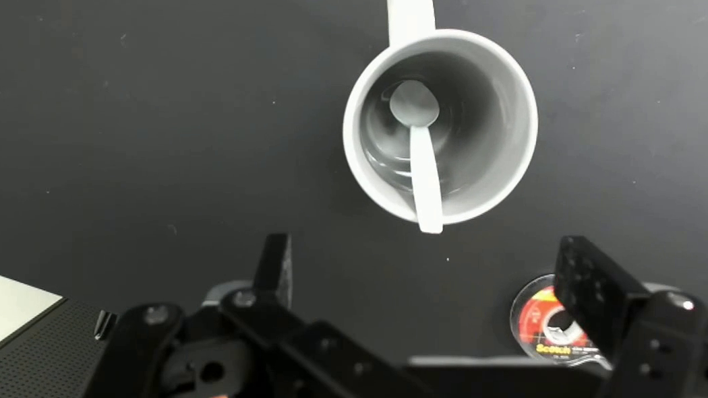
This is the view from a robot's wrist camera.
> How much more distant from the viewpoint is the point at x=64, y=367 than the spoon at x=425, y=173? Roughly is fine.
0.61 m.
> Do you think the point at x=69, y=349 or the point at x=371, y=337 is closer to the camera?
The point at x=371, y=337.
> From the point at x=493, y=194, how far is the point at x=695, y=326? Roughly is fine.
0.13 m.
> What is the depth value of the point at x=156, y=65? Roughly is fine.
0.34 m.
> What depth does the camera see the point at x=324, y=278 at? Roughly is fine.
0.37 m.
